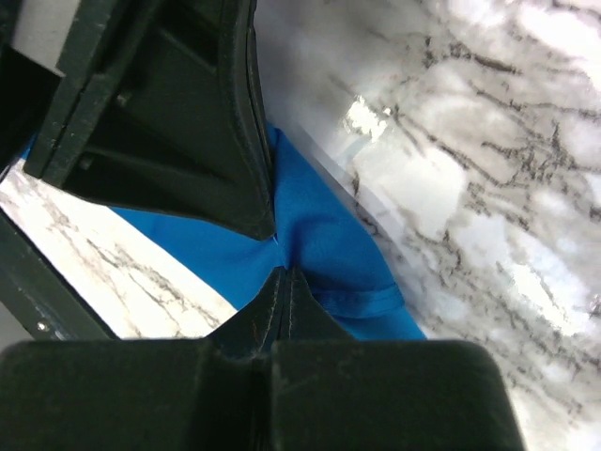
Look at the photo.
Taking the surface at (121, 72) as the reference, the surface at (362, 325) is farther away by 3 in.
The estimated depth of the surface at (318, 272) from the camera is 6 in.
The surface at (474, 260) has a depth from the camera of 5 in.
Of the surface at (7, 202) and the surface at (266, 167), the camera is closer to the surface at (266, 167).
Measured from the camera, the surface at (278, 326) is 3 in away.
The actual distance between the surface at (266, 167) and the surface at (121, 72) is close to 2 in.
